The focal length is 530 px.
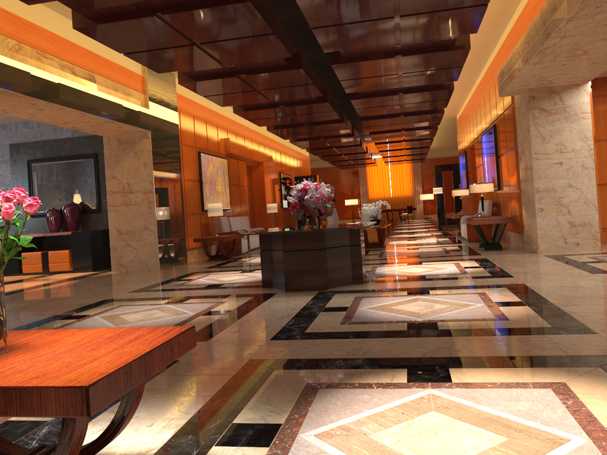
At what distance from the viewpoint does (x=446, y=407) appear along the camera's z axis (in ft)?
8.04

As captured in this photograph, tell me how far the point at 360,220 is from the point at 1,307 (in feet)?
106

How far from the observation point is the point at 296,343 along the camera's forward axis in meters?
3.84

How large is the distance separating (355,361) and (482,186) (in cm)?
754

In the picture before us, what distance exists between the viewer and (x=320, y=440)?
2.19 meters

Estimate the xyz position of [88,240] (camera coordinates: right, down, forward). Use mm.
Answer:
(-4453, 712, 10884)

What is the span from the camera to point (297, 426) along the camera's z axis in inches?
92.5

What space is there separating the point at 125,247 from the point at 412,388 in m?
8.72

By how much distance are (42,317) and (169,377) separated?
126 inches

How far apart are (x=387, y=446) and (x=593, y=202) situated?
779cm

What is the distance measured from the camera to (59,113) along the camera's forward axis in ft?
26.7

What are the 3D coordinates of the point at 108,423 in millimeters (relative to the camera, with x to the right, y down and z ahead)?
(-943, 1050, 2536)

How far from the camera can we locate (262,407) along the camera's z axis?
2607 mm

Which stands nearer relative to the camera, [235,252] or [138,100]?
[138,100]

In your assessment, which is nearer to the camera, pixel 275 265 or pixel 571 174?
pixel 275 265

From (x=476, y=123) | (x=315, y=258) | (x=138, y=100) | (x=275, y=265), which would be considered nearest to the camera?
(x=315, y=258)

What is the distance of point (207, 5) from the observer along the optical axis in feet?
19.1

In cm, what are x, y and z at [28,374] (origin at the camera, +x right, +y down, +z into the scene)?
(-81, 50, 155)

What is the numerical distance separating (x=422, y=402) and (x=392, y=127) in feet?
45.0

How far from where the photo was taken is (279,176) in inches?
820

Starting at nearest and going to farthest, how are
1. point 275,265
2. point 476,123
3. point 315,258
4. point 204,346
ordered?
1. point 204,346
2. point 315,258
3. point 275,265
4. point 476,123

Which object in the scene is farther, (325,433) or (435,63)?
(435,63)

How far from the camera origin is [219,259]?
11.6 meters
